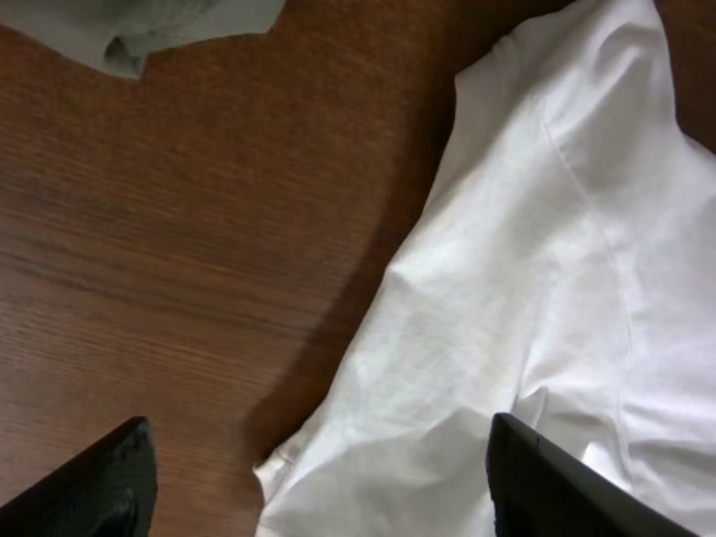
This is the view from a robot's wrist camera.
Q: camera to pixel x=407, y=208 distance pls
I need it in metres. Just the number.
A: 0.189
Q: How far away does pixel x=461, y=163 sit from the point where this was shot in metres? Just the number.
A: 0.171
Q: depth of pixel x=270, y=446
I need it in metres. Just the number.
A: 0.208
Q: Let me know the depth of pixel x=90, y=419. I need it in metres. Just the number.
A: 0.186
